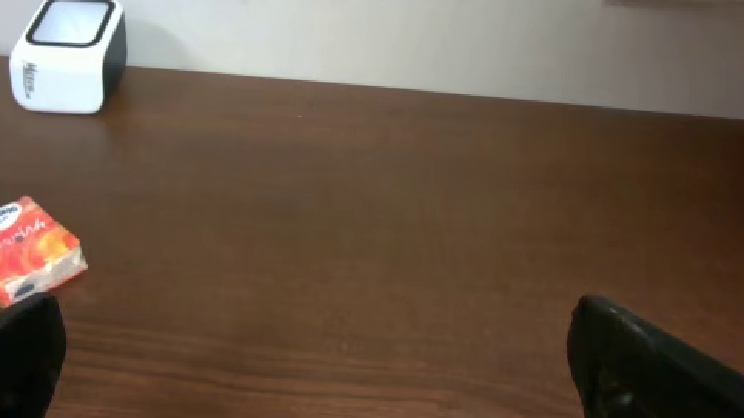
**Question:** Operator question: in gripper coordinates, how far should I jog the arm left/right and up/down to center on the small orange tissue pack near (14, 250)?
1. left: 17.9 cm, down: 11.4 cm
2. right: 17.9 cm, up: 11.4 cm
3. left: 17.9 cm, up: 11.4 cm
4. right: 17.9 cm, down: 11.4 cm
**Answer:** 1.

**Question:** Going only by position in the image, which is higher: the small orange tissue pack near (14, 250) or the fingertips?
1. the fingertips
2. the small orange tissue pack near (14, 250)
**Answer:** 2.

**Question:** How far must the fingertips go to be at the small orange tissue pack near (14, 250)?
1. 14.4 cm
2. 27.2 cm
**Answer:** 2.

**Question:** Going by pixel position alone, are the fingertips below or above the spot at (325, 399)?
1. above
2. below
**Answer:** 1.

